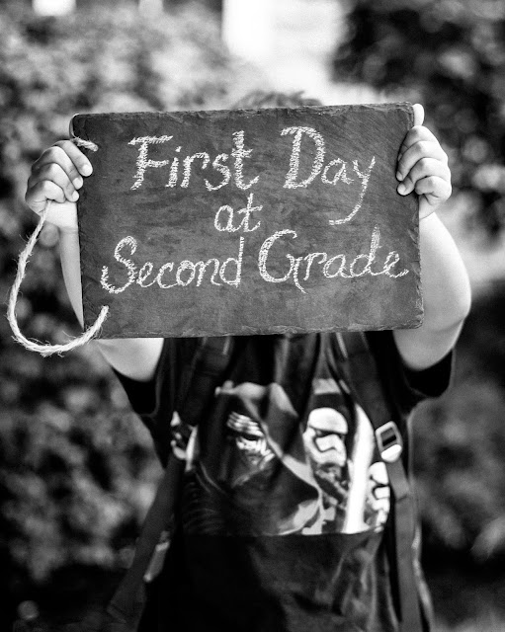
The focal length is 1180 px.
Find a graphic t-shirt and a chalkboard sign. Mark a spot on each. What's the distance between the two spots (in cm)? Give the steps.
Graphic t-shirt: pixel (281, 492), depth ≈ 112.4 cm
Chalkboard sign: pixel (247, 222), depth ≈ 106.5 cm
Gap in the image plane ≈ 25.4 cm
Depth gap = 112.4 − 106.5 = 5.9 cm
Total distance = √(gap in the image plane² + depth gap²) = √(25.4² + 5.9²) = 26.1 cm
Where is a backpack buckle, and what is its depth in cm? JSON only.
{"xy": [389, 442], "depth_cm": 113.0}
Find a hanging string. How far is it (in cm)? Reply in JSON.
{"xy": [13, 301], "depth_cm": 103.6}
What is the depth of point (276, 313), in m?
1.068
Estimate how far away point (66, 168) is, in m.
1.047
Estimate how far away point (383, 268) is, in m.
1.067
